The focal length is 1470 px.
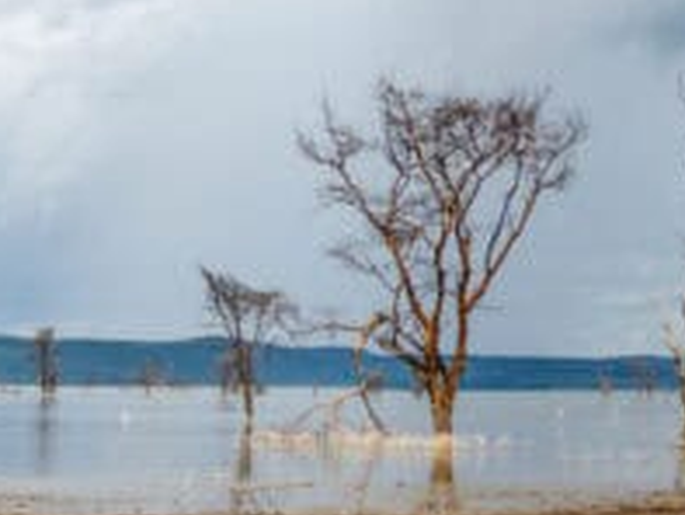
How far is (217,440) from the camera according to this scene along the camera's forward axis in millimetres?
46970

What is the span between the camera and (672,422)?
2550 inches

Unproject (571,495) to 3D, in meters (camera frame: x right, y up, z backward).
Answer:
(3.73, -3.88, -24.18)

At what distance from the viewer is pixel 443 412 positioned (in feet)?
136

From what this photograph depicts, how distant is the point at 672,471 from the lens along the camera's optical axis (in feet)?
101

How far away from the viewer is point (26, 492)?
24.6m

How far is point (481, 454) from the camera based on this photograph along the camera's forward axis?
1473 inches

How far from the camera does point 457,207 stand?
134 feet

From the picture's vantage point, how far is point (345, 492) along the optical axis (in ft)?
83.0

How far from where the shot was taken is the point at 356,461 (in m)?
34.6

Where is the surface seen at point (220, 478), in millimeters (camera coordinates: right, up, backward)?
(-2404, -4340, -29027)
